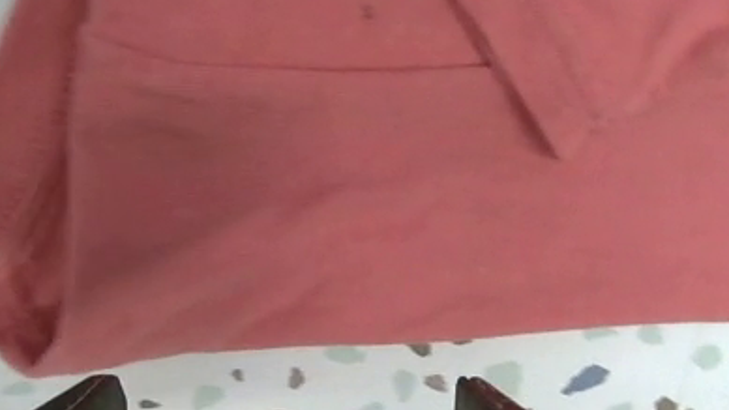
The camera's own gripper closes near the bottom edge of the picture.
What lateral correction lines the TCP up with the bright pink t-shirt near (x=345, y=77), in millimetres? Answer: Something like 14 millimetres to the right.
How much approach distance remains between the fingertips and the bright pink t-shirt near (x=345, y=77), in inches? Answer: About 3.8 inches, forward only.
